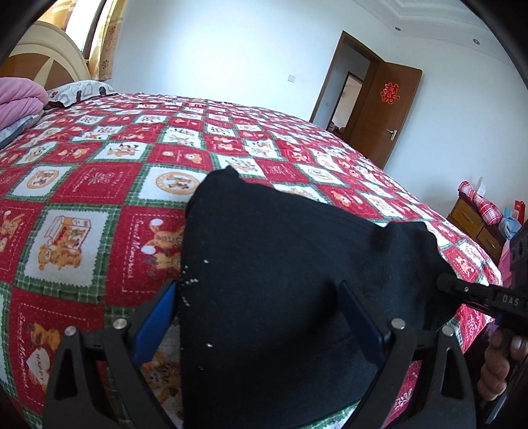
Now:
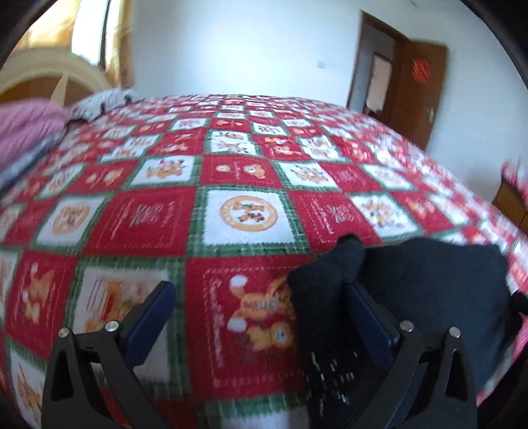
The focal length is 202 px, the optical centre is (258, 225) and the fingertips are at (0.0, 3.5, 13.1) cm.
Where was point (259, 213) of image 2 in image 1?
[186, 184]
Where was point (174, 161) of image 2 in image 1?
[131, 145]
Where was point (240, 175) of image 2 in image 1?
[179, 159]
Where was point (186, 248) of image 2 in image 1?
[124, 199]
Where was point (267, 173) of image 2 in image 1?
[203, 160]
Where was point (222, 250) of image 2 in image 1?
[150, 203]
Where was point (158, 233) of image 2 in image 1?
[108, 190]
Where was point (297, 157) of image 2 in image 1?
[236, 153]
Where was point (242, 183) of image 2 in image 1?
[179, 164]
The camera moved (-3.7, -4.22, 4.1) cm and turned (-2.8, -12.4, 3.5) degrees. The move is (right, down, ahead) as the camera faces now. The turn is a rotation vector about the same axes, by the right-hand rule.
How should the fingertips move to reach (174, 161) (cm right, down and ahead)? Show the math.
Same point in image 1: (131, 145)
Lens distortion: too large to triangulate
Estimated depth ≈ 24.8 cm
Right of the camera ≈ -11.3 cm
Down from the camera ≈ -8.7 cm
From the fingertips = (right, down, depth) - fingertips = (-11.3, -8.7, 24.8) - (0.0, 3.5, 13.1) = (-11.3, -12.2, 11.7) cm
Would the fingertips close on that exact spot? no
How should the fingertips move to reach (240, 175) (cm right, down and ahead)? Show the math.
Same point in image 1: (179, 159)
Lens distortion: too large to triangulate
Estimated depth ≈ 23.4 cm
Right of the camera = (x - centre x) × depth / focal length = (240 - 258) × 23.4 / 202 = -2.1 cm
Down from the camera = (y - centre y) × depth / focal length = (175 - 225) × 23.4 / 202 = -5.8 cm
From the fingertips = (right, down, depth) - fingertips = (-2.1, -5.8, 23.4) - (0.0, 3.5, 13.1) = (-2.1, -9.3, 10.3) cm
Would the fingertips close on that exact spot? no
